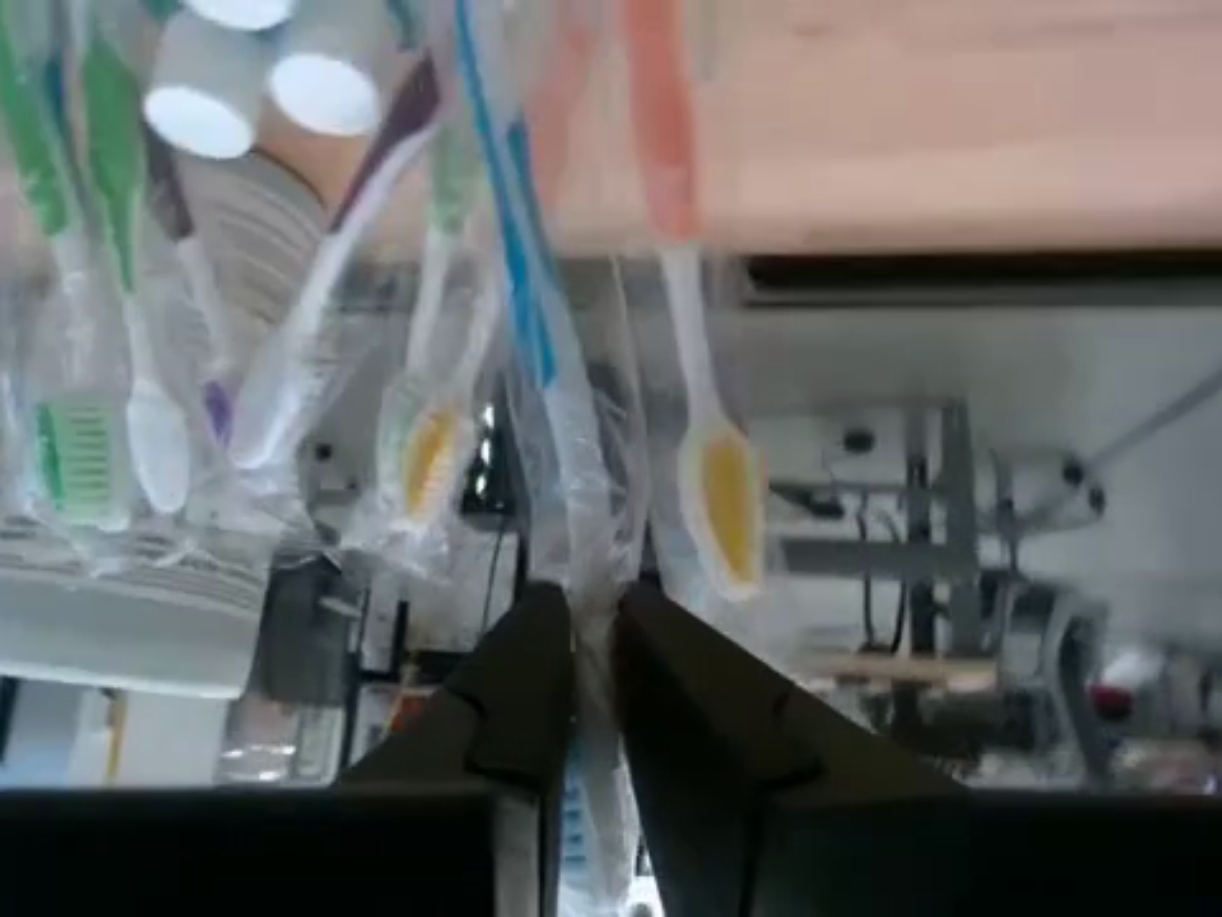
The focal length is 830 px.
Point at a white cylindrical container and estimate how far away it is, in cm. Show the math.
Pixel: (202, 105)
Edge pixels: (154, 72), (262, 102)
Size in the image = √((262 - 154)² + (102 - 72)²) = 112 px
True size ≈ 2.2 cm
Depth = focal length · true size / size in the image = 830 · 2.2 / 112 = 16.3 cm
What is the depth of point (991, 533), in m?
2.811
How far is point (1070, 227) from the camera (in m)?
0.323
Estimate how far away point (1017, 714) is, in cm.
272.3
